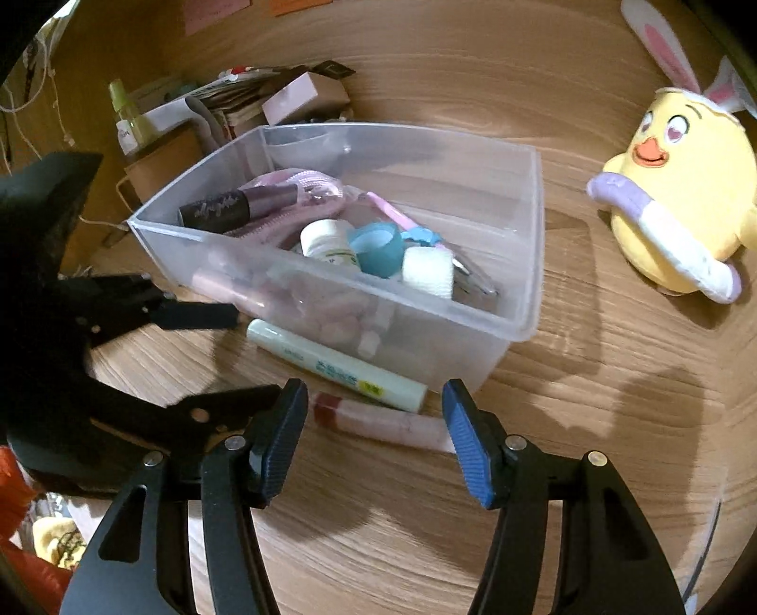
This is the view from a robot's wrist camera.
With respect to the small white ointment tube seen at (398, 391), does the small box seen at (311, 92) appear down or up in the frame?
Answer: Up
Would getting the small white ointment tube to the small box seen at (311, 92) involve moving it closer to the camera or farther from the camera?
Answer: Farther
Does the small white ointment tube have a width below 0.03 m? Yes or no?
Answer: Yes
